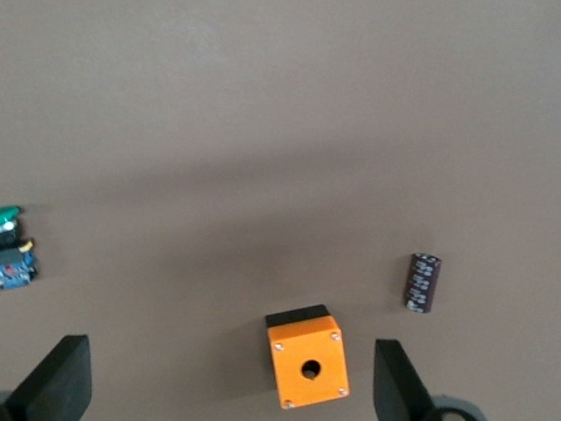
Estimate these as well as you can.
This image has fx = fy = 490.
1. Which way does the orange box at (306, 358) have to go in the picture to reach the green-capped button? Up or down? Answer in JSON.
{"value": "up"}
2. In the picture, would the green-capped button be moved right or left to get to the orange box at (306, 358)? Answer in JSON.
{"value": "right"}
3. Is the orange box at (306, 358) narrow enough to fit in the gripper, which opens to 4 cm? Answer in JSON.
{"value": false}
